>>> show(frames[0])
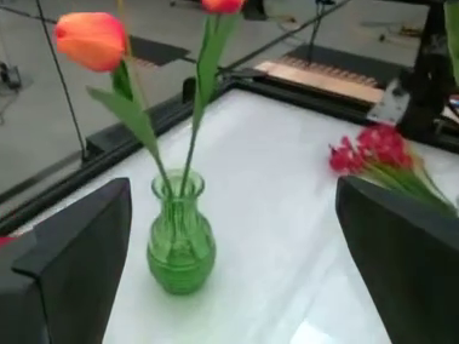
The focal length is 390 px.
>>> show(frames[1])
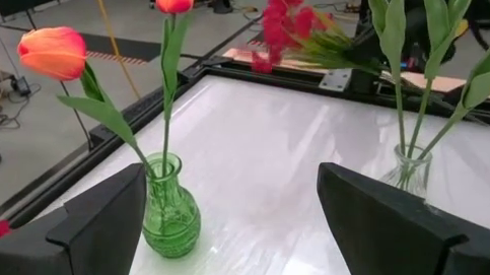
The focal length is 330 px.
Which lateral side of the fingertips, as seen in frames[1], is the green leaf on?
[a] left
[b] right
[a] left
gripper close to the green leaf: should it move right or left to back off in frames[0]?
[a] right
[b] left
[a] right
